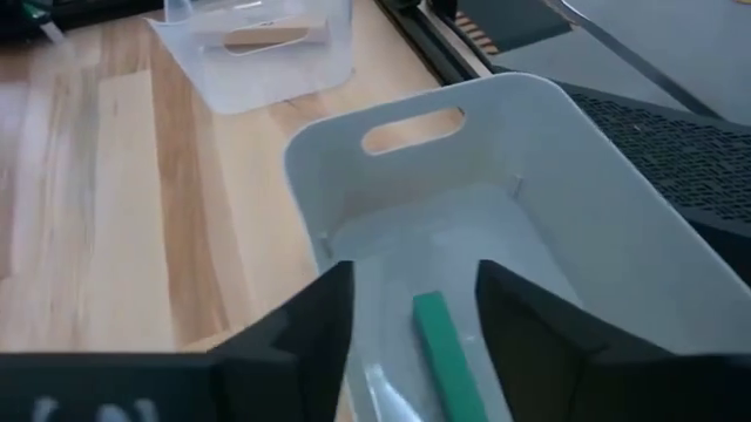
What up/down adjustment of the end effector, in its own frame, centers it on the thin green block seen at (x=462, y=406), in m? Down: 0.080 m.
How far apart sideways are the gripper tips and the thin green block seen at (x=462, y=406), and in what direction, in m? Right: 0.025 m.
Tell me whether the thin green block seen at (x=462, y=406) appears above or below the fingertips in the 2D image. Below.
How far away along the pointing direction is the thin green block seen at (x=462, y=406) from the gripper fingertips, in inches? About 1.0 in.
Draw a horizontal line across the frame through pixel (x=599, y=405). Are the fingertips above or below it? Above.
